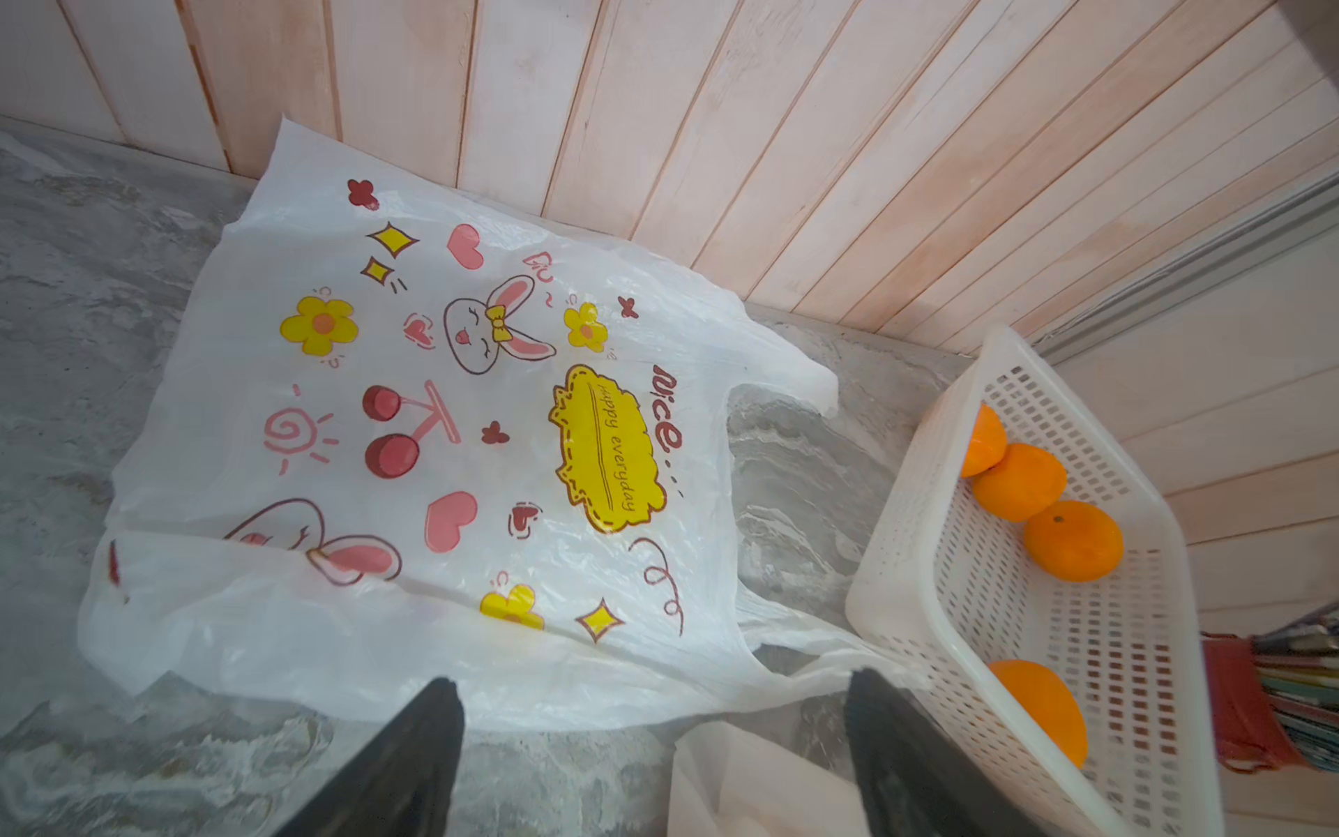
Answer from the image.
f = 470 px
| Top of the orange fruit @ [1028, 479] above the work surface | 8.1 cm |
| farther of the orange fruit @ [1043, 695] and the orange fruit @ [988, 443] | the orange fruit @ [988, 443] |
